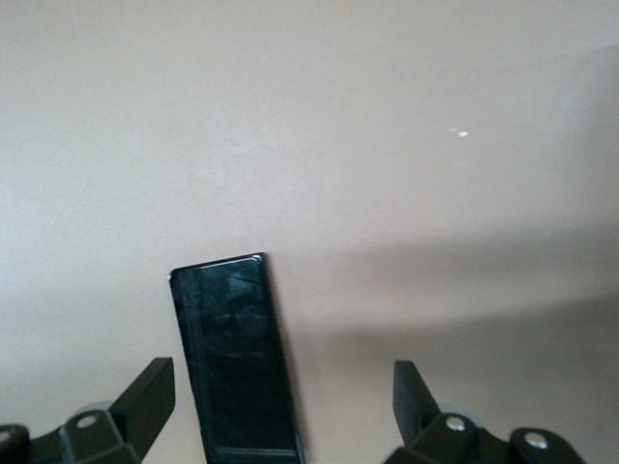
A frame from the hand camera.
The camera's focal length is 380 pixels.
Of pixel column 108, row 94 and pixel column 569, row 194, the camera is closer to pixel column 569, row 194.
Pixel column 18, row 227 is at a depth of 29 centimetres.
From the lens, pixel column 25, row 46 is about 28 centimetres away.
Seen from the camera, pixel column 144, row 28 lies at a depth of 27 centimetres.
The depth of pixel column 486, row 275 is 24 centimetres.
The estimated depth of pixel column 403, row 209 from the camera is 25 centimetres.
